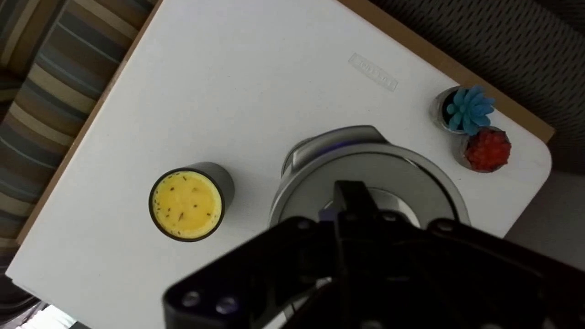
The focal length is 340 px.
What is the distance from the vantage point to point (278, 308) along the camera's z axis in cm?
11.1

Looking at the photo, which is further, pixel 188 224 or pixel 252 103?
pixel 252 103

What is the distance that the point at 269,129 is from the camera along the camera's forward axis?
0.486 m

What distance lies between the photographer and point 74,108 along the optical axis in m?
0.532

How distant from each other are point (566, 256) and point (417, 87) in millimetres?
465

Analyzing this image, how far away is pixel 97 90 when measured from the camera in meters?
0.534

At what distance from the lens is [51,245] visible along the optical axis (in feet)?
1.674

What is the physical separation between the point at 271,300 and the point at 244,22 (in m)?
0.440

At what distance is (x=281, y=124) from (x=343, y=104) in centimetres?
9.3

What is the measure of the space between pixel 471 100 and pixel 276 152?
0.861 feet

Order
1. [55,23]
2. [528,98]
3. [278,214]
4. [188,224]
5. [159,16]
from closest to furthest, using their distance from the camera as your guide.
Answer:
[278,214]
[188,224]
[159,16]
[55,23]
[528,98]

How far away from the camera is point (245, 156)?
0.492 m

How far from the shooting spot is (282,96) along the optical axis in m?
0.479

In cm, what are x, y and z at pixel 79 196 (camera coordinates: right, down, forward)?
(-31.7, 4.5, 50.0)

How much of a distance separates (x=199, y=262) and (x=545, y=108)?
61.2cm

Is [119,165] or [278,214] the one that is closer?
[278,214]

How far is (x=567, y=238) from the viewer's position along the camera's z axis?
0.647m

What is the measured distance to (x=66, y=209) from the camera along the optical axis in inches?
19.80

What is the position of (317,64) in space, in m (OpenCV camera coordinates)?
(0.036, -0.144, 0.473)

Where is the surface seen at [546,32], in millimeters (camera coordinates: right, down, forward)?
(392, -207, 518)

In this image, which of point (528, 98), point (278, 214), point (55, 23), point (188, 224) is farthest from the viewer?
point (528, 98)

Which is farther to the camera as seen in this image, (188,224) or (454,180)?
(454,180)

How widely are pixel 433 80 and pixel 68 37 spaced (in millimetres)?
547
